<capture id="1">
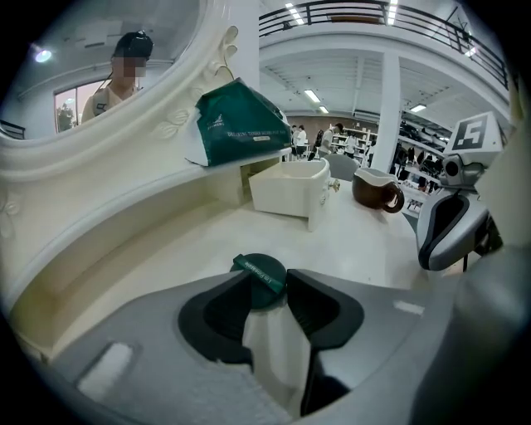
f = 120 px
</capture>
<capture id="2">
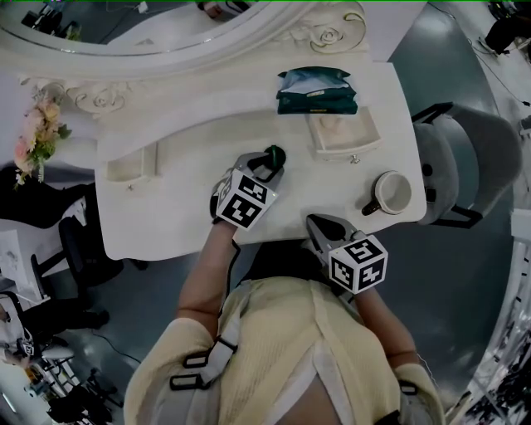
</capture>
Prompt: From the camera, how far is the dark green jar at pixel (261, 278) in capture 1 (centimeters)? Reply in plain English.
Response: It's roughly 10.0 cm from the lens.

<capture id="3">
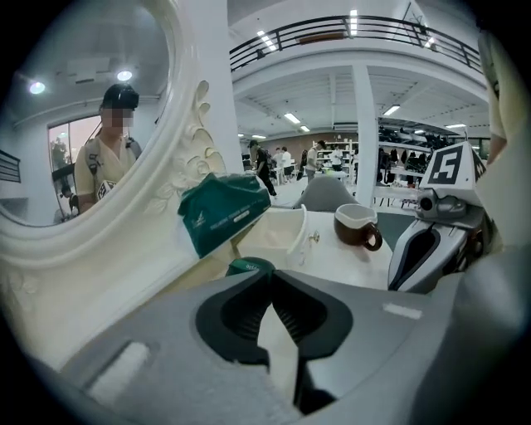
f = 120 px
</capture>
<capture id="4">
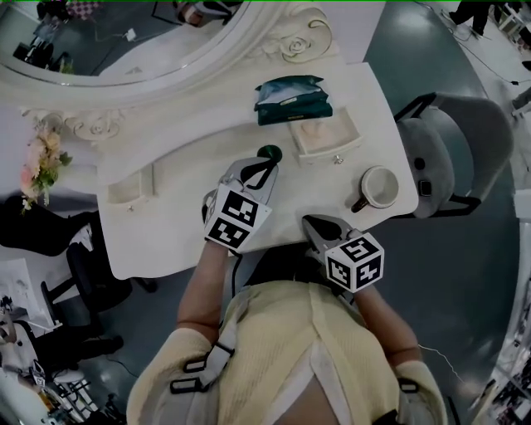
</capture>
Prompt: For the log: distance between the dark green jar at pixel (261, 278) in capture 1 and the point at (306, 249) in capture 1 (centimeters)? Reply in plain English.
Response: Just about 6.8 cm.

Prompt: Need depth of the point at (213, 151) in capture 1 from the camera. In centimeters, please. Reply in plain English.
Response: Roughly 11.2 cm from the viewpoint.

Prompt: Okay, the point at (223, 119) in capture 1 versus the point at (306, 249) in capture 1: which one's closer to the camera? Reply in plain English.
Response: That would be the point at (223, 119) in capture 1.

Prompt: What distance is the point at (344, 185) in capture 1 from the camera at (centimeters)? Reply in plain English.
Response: About 32.5 cm from the camera.

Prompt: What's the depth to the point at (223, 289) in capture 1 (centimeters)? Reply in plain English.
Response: 6.3 cm.

